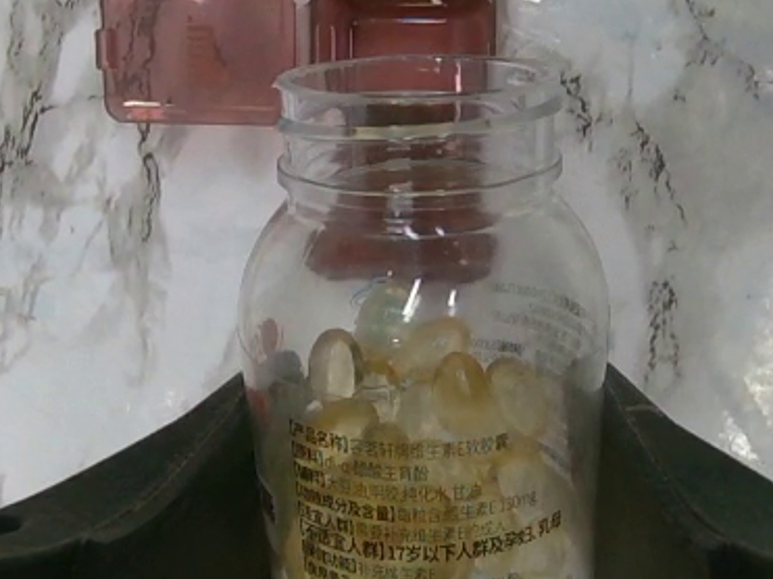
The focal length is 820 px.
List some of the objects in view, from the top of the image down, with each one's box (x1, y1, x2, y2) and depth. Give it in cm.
- yellow softgel capsule: [354, 281, 417, 354], 9.1 cm
- yellow softgel capsule: [390, 317, 471, 379], 9.1 cm
- yellow softgel capsule: [308, 329, 363, 404], 9.3 cm
- yellow softgel capsule: [431, 352, 502, 439], 9.3 cm
- yellow softgel capsule: [485, 356, 550, 437], 9.6 cm
- yellow softgel capsule: [310, 398, 379, 454], 9.4 cm
- yellow softgel capsule: [492, 437, 575, 523], 9.9 cm
- yellow softgel capsule: [513, 531, 571, 579], 10.5 cm

